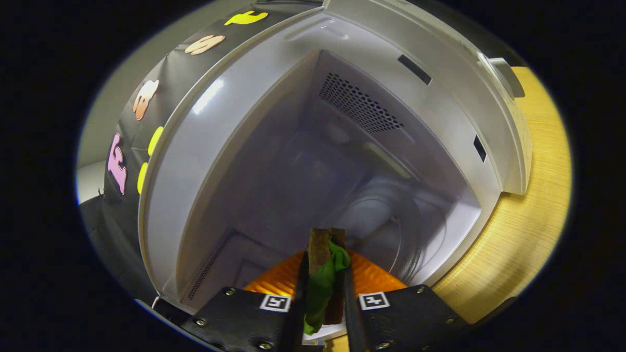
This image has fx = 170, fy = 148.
The direct distance between the food at (323, 286) and point (321, 306) works out to 0.6 inches.
Comparing point (318, 156) with the food at (323, 286), the nearer to the camera is the food at (323, 286).
Along the viewing axis, point (308, 191) lies beyond point (321, 306) by 11.2 inches.
From the viewpoint of this photo, point (309, 294) is 3.2 inches away.
The distance from point (354, 285) to point (309, 294) is 1.2 inches.
Seen from the camera, point (335, 277) lies at a depth of 3.7 inches.
